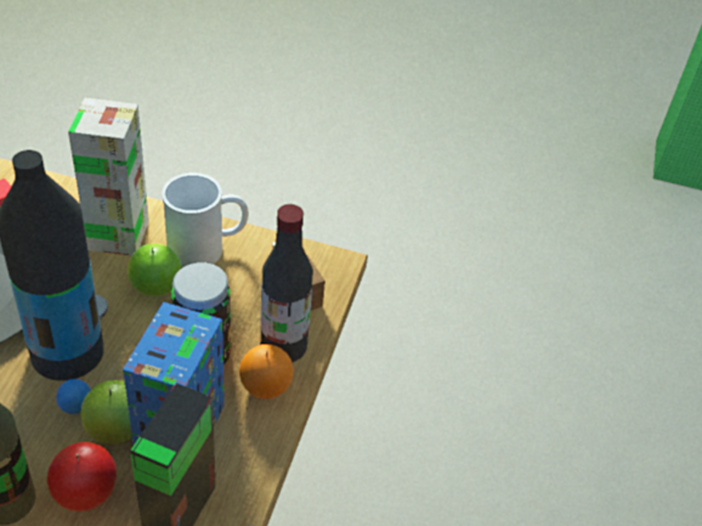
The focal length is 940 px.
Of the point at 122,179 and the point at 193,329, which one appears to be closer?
the point at 193,329

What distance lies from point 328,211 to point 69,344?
144.2 cm

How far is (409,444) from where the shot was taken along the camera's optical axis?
6.626ft

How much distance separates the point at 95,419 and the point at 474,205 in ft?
5.462

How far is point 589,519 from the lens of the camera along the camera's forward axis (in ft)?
6.339

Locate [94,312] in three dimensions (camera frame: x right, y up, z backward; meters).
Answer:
(-0.299, -0.058, -1.100)

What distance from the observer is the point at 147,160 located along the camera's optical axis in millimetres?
2571

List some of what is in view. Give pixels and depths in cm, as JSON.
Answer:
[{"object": "bottle", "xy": [50, 271], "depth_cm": 100.0}, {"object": "ball", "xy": [72, 395], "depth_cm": 107.9}, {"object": "mug", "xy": [198, 226], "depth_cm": 122.0}]

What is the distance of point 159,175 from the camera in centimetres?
253.5

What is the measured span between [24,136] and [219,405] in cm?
175.0

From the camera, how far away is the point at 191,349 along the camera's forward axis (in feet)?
3.222

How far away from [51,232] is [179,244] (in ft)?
0.945

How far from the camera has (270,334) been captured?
1.147m

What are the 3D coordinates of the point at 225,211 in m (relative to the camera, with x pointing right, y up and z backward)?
(-0.328, 0.133, -2.459)

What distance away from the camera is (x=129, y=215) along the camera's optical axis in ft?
4.028

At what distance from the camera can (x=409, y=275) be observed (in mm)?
2357

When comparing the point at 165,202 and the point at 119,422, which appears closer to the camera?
the point at 119,422
